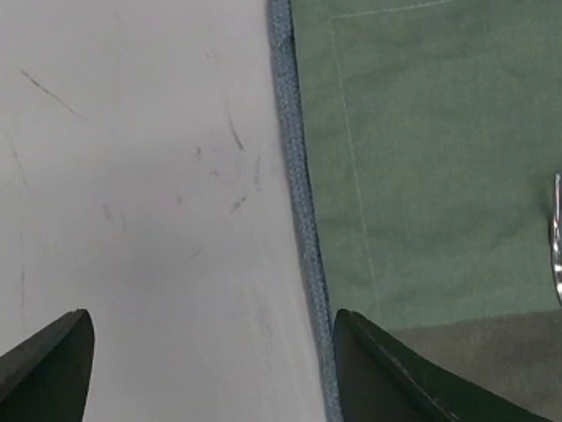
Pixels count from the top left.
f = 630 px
(1) How far is the spot at pixel (167, 276) from me, looking through this camera?
Options: 114.7 centimeters | 29.1 centimeters | 227.6 centimeters | 57.8 centimeters
Solution: 29.1 centimeters
(2) Depth estimate for the spot at pixel (27, 295), please.
Options: 56.2 centimeters | 29.8 centimeters | 105.9 centimeters
Solution: 29.8 centimeters
(3) From the camera, how far is the spot at pixel (5, 147)?
Options: 30.6 centimeters | 19.4 centimeters
Solution: 30.6 centimeters
(4) How far into the scene is the spot at pixel (398, 223), counting from the camera?
Options: 40.5 centimeters | 27.8 centimeters
Solution: 27.8 centimeters
